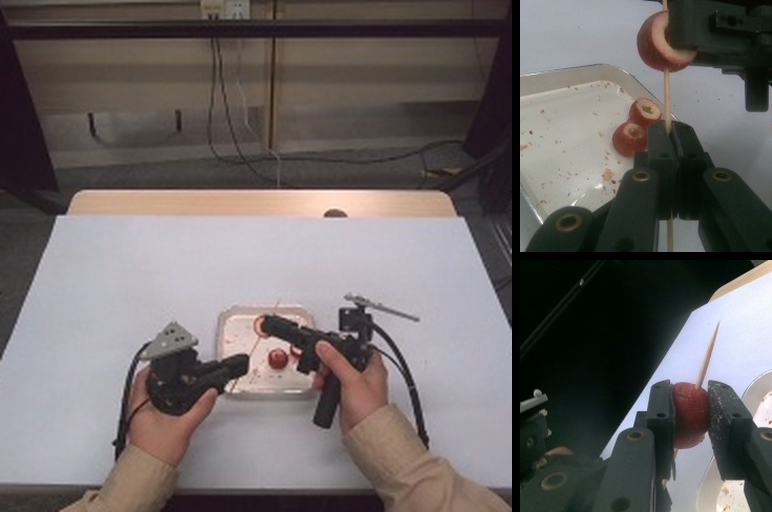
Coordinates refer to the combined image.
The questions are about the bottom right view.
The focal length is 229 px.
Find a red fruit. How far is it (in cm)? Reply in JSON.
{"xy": [690, 412], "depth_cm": 9.2}
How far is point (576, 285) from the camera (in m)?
1.089
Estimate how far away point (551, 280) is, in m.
1.058
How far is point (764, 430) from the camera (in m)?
0.074
